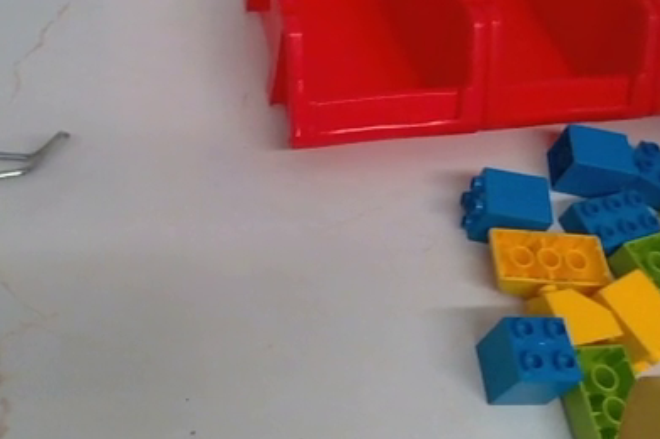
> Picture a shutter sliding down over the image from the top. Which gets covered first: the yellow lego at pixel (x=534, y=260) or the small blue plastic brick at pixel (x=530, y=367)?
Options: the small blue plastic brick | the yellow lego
the yellow lego
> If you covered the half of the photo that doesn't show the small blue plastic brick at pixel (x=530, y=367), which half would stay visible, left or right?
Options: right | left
right
